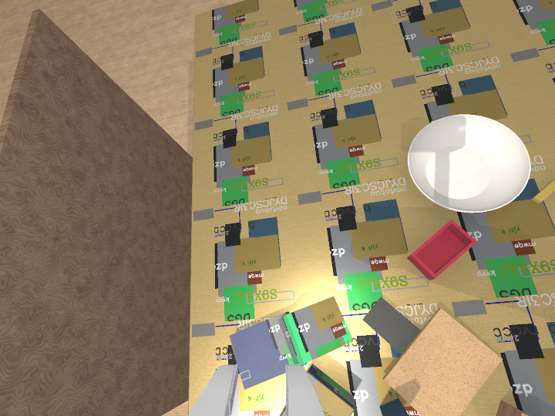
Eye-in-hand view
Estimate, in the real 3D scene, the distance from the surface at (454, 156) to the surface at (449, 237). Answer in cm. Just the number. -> 13
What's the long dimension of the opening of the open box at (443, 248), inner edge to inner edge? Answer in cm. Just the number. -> 7
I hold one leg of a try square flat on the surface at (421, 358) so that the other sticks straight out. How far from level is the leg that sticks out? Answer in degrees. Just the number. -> 81
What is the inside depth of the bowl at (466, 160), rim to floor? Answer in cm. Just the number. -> 4
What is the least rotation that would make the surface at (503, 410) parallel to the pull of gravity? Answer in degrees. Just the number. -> 0
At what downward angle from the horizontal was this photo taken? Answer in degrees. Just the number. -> 67
